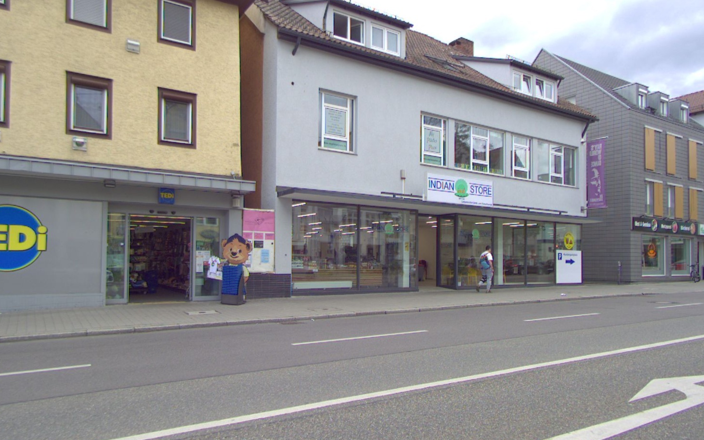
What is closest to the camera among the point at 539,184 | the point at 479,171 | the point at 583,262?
the point at 479,171

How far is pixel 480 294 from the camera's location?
51.4 ft

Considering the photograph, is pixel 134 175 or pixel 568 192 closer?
pixel 134 175

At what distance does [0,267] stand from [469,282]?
48.8 ft

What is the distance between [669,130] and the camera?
29.5 meters

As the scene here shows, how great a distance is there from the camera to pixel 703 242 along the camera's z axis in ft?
107

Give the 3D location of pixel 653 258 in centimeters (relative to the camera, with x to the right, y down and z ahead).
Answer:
(1739, 221, 2888)

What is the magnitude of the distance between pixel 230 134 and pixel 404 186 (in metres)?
6.83

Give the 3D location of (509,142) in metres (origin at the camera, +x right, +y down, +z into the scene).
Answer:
(6.84, -3.25, 21.62)

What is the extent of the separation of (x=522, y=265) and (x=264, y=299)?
43.7 ft

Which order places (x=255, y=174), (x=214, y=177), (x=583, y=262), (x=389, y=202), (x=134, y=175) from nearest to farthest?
(x=134, y=175), (x=214, y=177), (x=255, y=174), (x=389, y=202), (x=583, y=262)

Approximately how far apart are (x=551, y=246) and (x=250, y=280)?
15.5 meters

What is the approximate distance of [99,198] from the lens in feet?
38.1

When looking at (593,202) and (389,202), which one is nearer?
(389,202)

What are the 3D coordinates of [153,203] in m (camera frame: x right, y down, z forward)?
(-5.53, -0.43, 12.70)

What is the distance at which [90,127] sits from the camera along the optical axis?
11.8m

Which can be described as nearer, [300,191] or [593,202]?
[300,191]

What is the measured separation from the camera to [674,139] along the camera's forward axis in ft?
98.7

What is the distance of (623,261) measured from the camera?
1043 inches

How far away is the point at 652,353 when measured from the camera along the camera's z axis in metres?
6.98

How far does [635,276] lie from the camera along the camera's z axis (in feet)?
88.4

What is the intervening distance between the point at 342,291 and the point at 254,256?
323 centimetres

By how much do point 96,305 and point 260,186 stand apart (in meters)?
6.25
